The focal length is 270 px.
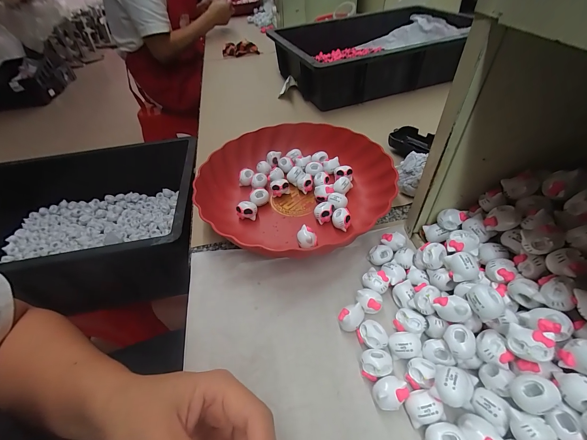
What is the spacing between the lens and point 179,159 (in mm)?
700

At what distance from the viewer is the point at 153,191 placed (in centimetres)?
75.7

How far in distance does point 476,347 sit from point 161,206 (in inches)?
28.25

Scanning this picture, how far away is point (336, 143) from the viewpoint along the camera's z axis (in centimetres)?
41.3

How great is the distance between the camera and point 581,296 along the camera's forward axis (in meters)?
0.184

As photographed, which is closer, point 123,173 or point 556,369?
point 556,369

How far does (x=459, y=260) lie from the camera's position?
0.244 metres

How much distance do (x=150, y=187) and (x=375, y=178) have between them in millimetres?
630

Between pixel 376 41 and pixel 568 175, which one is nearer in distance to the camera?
pixel 568 175

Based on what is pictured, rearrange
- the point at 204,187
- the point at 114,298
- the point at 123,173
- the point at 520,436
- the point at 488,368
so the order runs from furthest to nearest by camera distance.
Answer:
the point at 123,173
the point at 114,298
the point at 204,187
the point at 488,368
the point at 520,436

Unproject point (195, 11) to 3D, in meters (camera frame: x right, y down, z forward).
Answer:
(-0.392, -0.831, 1.095)

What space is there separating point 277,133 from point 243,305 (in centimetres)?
26.0

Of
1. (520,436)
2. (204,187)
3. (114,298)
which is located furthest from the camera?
(114,298)

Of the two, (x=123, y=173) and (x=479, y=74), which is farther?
(x=123, y=173)

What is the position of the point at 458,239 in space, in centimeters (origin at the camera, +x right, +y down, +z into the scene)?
(15.2, 1.8, 25.2)

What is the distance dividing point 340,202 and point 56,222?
76.7 cm

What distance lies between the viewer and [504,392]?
0.645 ft

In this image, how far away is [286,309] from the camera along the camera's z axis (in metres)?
0.276

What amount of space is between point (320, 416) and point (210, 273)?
0.568ft

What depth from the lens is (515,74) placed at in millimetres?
203

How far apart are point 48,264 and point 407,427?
541 mm

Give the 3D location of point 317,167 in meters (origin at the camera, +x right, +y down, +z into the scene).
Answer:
(0.035, -0.076, 0.394)

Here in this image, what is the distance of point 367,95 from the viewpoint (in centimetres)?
56.6
